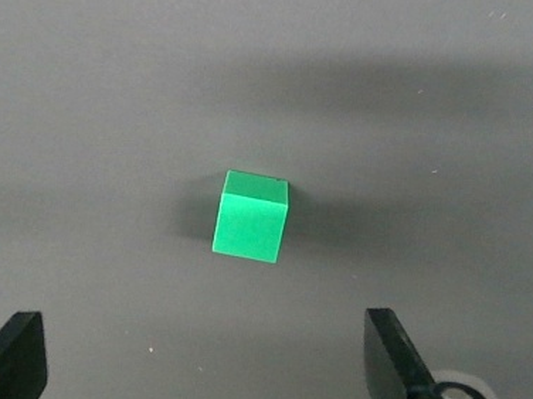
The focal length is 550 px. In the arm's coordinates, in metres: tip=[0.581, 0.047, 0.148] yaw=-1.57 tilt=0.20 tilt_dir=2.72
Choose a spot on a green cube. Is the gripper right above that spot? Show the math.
Green cube: at (254, 200)
Spot straight below the gripper: (240, 197)
Error right in the image ≈ 0.007 m
Error up in the image ≈ -0.001 m
Image right, in the arm's axes = (cos(yaw), sin(yaw)) = (cos(-1.57), sin(-1.57)) = (0.001, -1.000)
Image up, in the arm's axes = (-sin(yaw), cos(yaw)) = (1.000, 0.001)
Move = error right · image right + error up · image up = 0.007 · (0.001, -1.000) + (-0.001) · (1.000, 0.001) = (-0.001, -0.007) m
Goal = tip + move = (0.581, 0.047) + (-0.001, -0.007) = (0.580, 0.040) m
Distance to move = √((-0.001)² + (-0.007)²) = 0.007 m
Lined up (within 0.02 m)? 0.007 < 0.02, so yes
